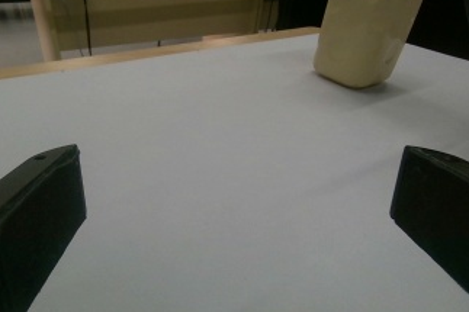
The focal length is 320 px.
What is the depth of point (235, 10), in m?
1.709
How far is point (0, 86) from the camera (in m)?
0.349
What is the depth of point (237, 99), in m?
0.362
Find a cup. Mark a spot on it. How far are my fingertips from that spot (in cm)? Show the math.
Where the fingertips would meet: at (233, 158), depth ≈ 11.2 cm
Cup: at (366, 34), depth ≈ 36.0 cm
Ahead = object depth − fingertip depth = 36.0 − 11.2 = 24.8 cm
Right of the fingertips ≈ 17.6 cm
Down from the fingertips ≈ -13.8 cm
Distance = √(ahead² + right² + down²) = √(24.8² + 17.6² + (-13.8)²) = 33.4 cm
